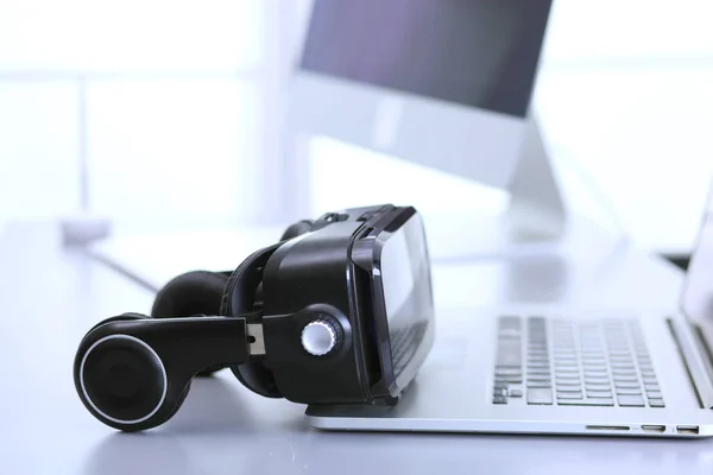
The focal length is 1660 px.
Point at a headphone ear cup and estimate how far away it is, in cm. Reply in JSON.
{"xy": [191, 298], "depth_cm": 107.9}
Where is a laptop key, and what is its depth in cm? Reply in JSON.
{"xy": [586, 401], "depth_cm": 99.3}
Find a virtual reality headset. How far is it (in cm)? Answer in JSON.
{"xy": [277, 322], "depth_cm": 95.1}
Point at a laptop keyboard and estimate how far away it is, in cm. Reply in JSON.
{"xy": [574, 363], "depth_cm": 107.5}
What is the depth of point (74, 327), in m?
1.242
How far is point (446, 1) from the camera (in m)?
1.498
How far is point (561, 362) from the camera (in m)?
1.079
